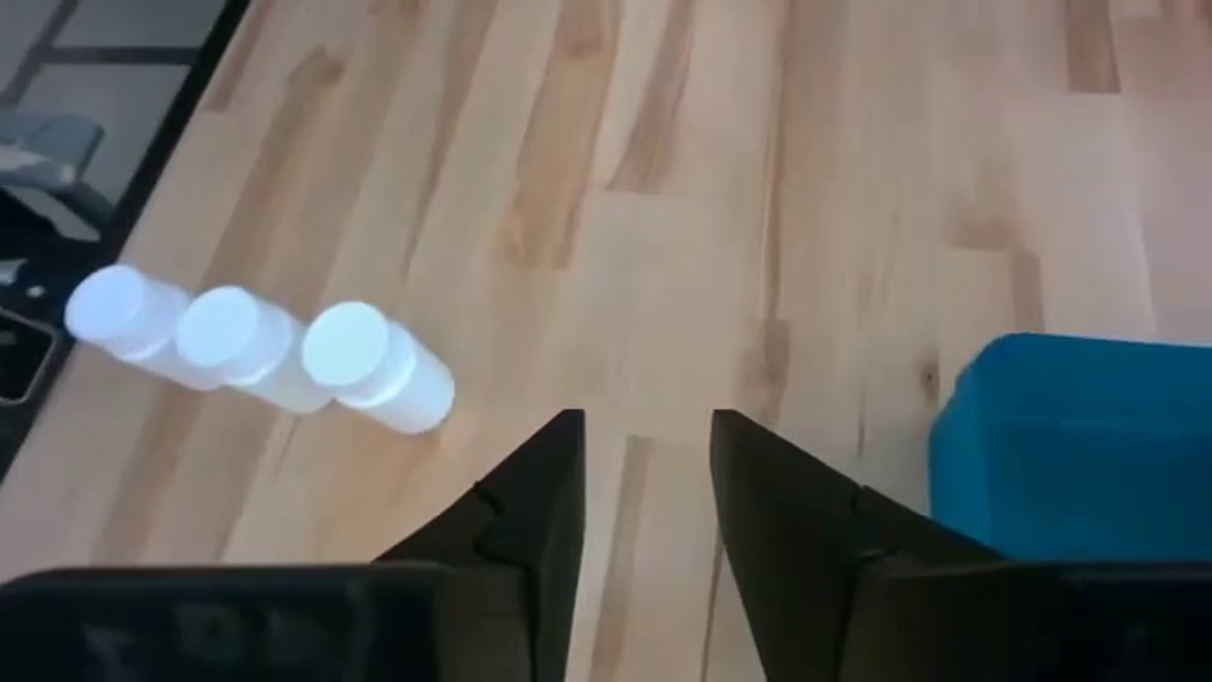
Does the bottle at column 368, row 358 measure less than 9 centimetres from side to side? Yes
